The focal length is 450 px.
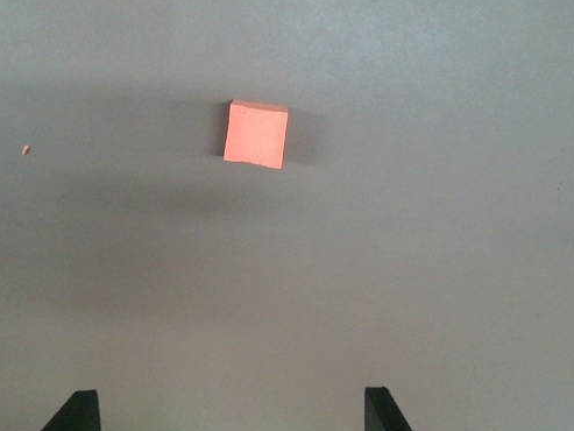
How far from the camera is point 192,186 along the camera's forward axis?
0.553 metres

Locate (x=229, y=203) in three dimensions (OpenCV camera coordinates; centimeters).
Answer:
(-7.2, -1.5, 56.1)

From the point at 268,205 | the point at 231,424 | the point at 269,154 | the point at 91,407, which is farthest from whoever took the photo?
the point at 231,424

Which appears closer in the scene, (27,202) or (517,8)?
(517,8)

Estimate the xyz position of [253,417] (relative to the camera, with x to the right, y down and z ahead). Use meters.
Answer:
(-0.052, 0.308, 0.672)

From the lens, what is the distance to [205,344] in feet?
2.059

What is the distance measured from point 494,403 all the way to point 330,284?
0.316m

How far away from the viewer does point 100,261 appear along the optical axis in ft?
1.916

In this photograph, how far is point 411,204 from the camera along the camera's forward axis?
0.564m

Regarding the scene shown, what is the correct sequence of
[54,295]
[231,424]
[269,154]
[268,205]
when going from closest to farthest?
[269,154] → [268,205] → [54,295] → [231,424]

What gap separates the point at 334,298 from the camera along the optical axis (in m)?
0.605

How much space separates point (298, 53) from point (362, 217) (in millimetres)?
209

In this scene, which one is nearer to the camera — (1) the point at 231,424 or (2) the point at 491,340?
(2) the point at 491,340

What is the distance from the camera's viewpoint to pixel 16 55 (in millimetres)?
499

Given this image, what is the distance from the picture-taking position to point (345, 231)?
1.883 ft

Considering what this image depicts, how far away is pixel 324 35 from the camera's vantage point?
49.9 cm

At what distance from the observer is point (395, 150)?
542 millimetres

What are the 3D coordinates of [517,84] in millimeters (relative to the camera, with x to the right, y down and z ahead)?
(256, -146, 519)

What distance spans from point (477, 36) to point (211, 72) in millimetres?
293

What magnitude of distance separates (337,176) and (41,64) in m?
0.366

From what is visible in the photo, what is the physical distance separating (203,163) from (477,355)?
1.511ft

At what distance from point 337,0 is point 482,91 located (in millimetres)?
191

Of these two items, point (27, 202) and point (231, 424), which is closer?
point (27, 202)
